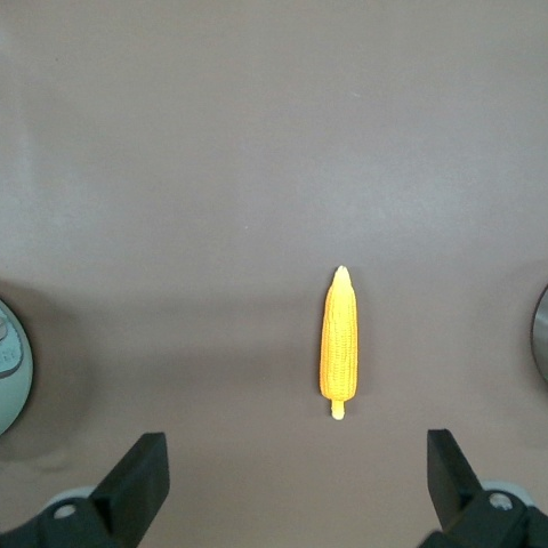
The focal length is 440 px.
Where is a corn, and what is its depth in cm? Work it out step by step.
Pixel: (339, 345)
Opposite edges: (338, 268), (338, 419)
Apparent size = 419 - 268 = 151 px
Real size ≈ 21.2 cm
Depth = focal length · real size / apparent size = 440 · 21.2 / 151 = 61.8 cm
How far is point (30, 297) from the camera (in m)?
0.61
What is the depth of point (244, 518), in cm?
64.0
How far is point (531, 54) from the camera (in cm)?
58.9
